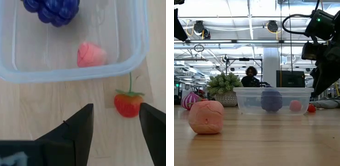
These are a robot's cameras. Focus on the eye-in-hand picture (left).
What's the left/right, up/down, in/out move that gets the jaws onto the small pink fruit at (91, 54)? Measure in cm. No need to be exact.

2 cm left / 3 cm up / 4 cm forward

